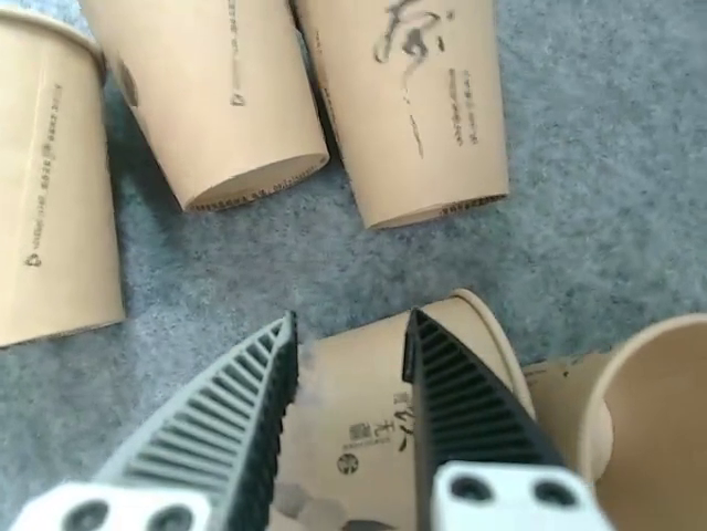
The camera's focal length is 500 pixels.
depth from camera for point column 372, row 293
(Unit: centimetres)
18.4 cm
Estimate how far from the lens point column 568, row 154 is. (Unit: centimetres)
21.1 cm
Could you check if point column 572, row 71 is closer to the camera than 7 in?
No
